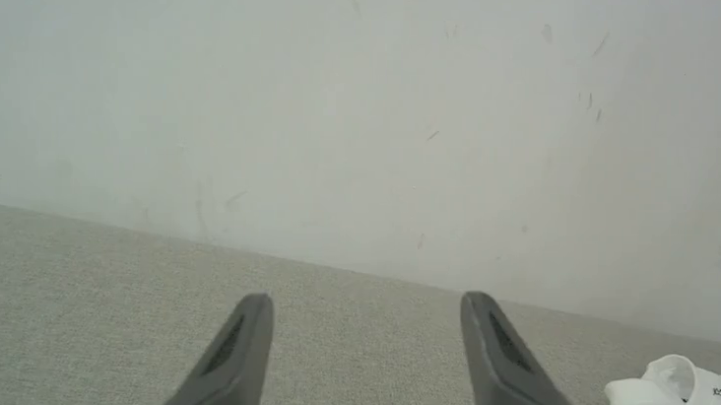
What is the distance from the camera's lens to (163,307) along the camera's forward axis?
0.317 metres

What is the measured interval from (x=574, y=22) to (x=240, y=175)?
0.397m

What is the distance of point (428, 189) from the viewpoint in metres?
0.576

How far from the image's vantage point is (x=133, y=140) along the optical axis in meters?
0.533

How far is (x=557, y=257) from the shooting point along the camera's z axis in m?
0.626

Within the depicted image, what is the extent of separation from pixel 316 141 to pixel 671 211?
1.522 ft

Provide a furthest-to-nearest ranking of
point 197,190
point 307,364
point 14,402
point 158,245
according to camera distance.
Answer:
point 197,190, point 158,245, point 307,364, point 14,402

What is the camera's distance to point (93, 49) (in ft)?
1.623

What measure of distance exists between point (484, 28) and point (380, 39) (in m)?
0.108

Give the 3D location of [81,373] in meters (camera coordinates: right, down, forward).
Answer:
(-0.143, 0.088, 0.246)

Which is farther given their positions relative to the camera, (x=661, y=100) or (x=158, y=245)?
(x=661, y=100)

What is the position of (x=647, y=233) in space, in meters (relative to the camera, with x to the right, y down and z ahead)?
(0.380, 0.041, 0.619)

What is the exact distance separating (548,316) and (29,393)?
41.0cm

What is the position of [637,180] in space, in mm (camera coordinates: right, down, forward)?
(345, -27, 587)

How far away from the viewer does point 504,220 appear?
599 millimetres

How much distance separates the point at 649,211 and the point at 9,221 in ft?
2.246

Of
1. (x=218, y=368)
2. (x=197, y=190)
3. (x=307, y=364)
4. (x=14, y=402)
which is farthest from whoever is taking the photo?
(x=197, y=190)

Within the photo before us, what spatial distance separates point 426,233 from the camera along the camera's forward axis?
1.965 ft

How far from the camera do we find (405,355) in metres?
0.329

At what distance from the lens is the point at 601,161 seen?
574 millimetres

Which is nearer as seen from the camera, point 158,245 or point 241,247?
point 158,245

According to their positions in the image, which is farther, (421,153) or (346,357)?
(421,153)

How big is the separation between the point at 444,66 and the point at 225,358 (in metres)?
0.480
